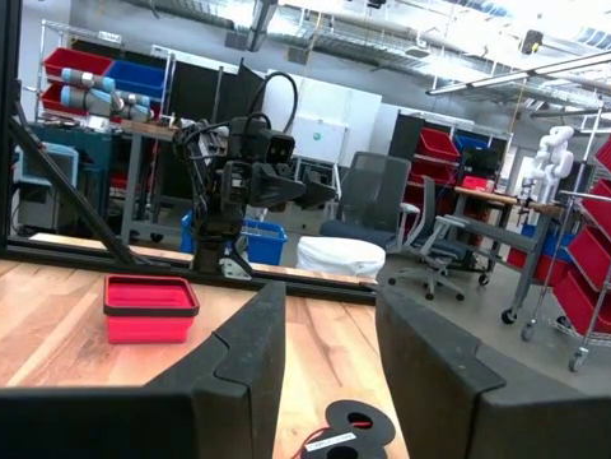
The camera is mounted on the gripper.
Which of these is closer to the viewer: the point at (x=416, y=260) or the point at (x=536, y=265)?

point at (x=536, y=265)

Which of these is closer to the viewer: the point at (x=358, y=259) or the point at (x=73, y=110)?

point at (x=358, y=259)

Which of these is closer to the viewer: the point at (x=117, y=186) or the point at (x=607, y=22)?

point at (x=117, y=186)

